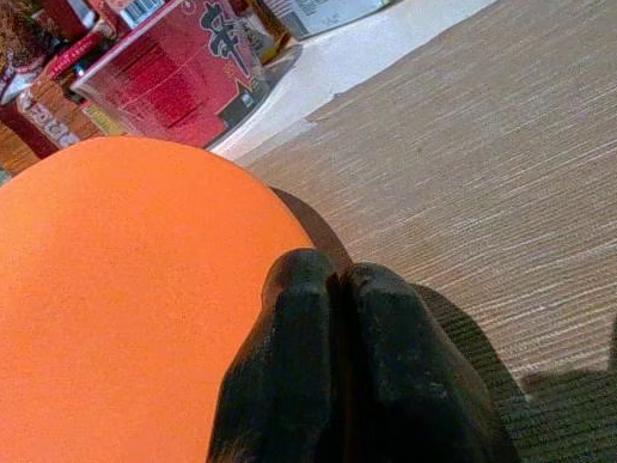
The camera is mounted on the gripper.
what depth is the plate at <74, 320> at It's 137mm away.
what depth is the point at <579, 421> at It's 82mm away.
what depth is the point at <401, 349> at It's 68mm away.
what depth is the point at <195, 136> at It's 320mm away.
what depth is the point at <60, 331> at It's 136mm away.
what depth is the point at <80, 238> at It's 158mm away.
